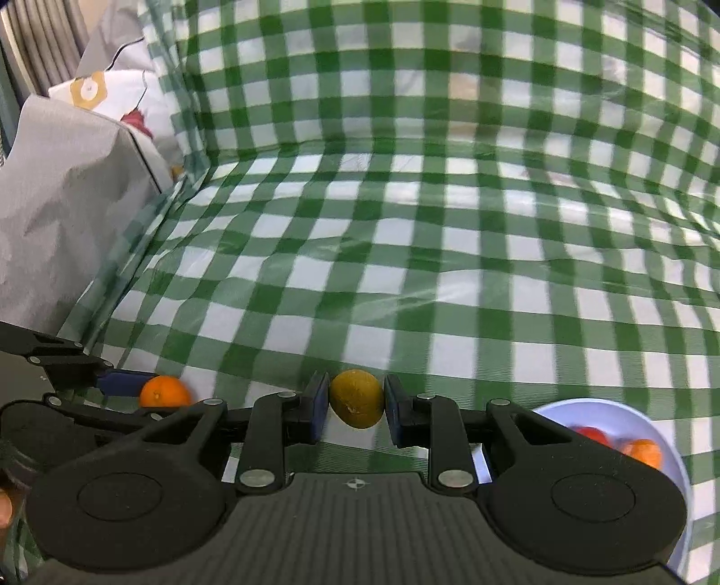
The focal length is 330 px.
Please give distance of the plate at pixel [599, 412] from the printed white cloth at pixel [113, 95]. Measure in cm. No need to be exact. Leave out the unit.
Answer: 63
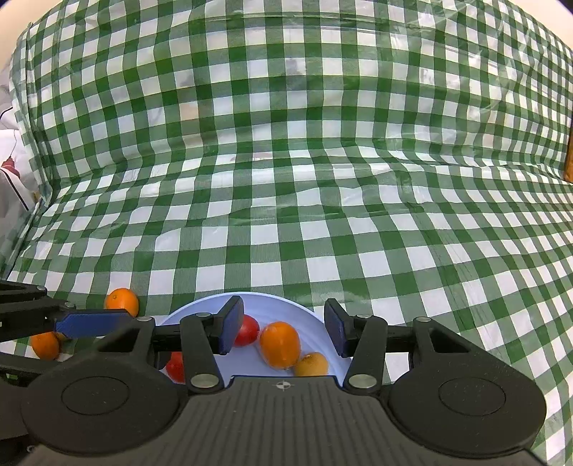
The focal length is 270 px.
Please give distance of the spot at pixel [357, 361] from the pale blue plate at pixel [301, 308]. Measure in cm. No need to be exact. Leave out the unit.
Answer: 17
